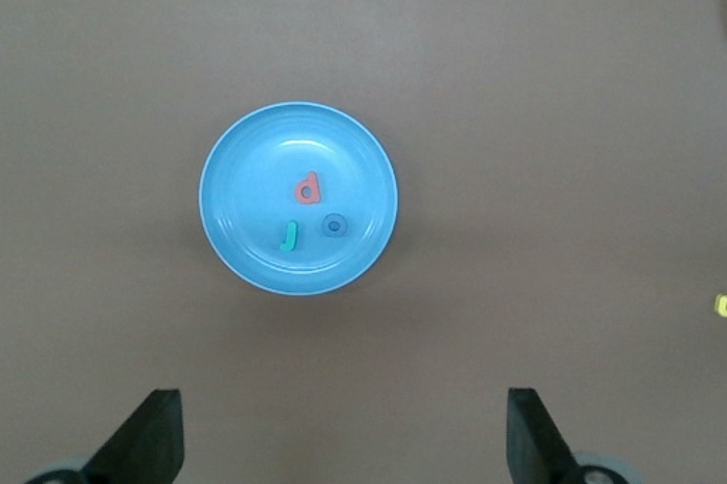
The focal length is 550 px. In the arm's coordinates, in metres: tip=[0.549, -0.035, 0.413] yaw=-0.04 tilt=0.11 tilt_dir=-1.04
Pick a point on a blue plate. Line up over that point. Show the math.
Blue plate: pixel (298, 192)
Spot straight below the gripper: (347, 181)
Error right in the picture: about -0.051 m
Error up in the picture: about -0.009 m
Picture right, in the arm's axes = (cos(yaw), sin(yaw)) = (cos(-0.04), sin(-0.04)) = (0.999, -0.040)
Picture up, in the arm's axes = (-sin(yaw), cos(yaw)) = (0.040, 0.999)
Move = error right * picture right + error up * picture up = -0.051 * (0.999, -0.040) + (-0.009) * (0.040, 0.999) = (-0.051, -0.007) m
Goal = tip + move = (0.549, -0.035) + (-0.051, -0.007) = (0.498, -0.042) m
Distance to move = sqrt((-0.051)^2 + (-0.007)^2) = 0.051 m
Lined up to begin with (within 0.02 m)? 0.051 >= 0.02, so no
